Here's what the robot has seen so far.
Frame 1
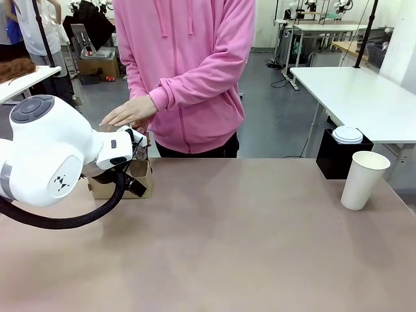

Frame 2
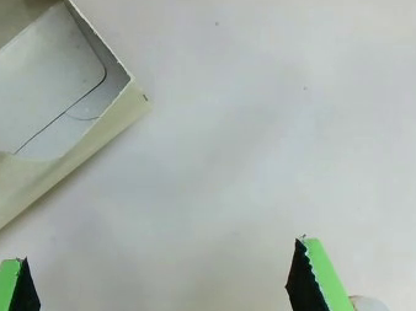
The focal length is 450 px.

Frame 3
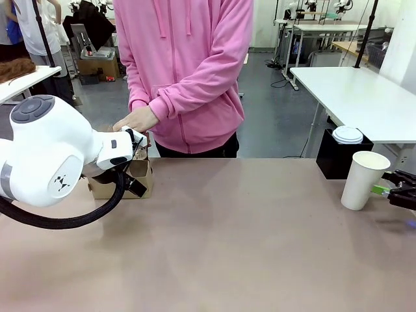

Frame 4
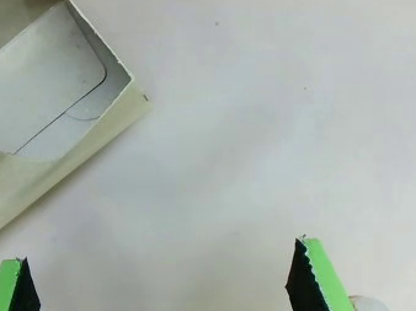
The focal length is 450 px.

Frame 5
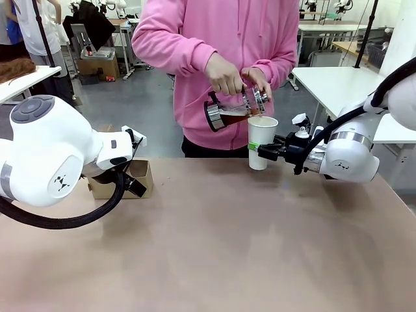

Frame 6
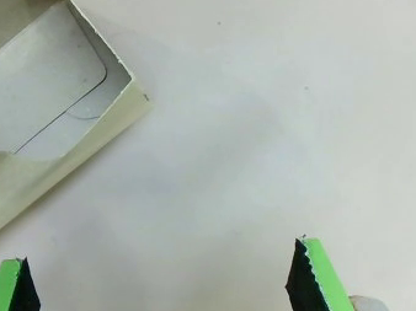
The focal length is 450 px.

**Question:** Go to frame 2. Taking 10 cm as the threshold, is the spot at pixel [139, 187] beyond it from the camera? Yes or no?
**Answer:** yes

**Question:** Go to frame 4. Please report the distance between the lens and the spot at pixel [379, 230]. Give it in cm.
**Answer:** 23.9 cm

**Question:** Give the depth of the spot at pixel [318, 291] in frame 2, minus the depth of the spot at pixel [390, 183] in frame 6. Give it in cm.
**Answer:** -12.6 cm

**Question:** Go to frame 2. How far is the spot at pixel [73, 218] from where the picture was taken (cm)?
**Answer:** 23.7 cm

